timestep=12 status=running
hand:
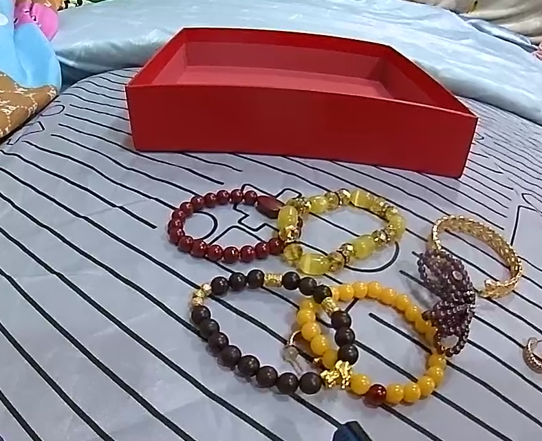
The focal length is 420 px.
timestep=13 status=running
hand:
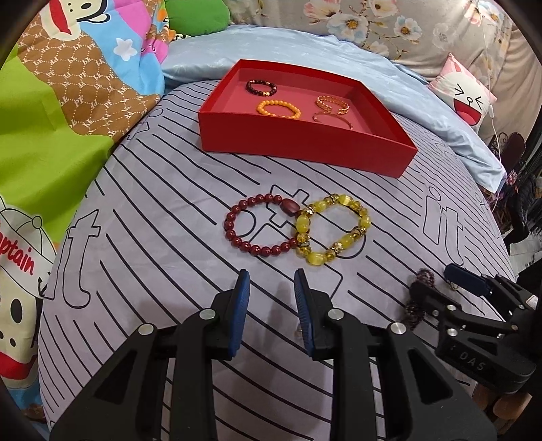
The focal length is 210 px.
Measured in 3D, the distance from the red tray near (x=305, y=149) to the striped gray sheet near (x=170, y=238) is 151 millimetres.
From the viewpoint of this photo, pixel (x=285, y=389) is 101 millimetres away.
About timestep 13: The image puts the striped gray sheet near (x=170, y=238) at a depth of 149 millimetres.
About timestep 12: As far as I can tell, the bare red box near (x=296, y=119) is 271 millimetres from the camera.
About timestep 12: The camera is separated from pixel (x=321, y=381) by 143 millimetres.
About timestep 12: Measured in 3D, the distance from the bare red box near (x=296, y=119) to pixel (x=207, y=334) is 163 millimetres.
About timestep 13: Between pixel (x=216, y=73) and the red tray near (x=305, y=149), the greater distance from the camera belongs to pixel (x=216, y=73).
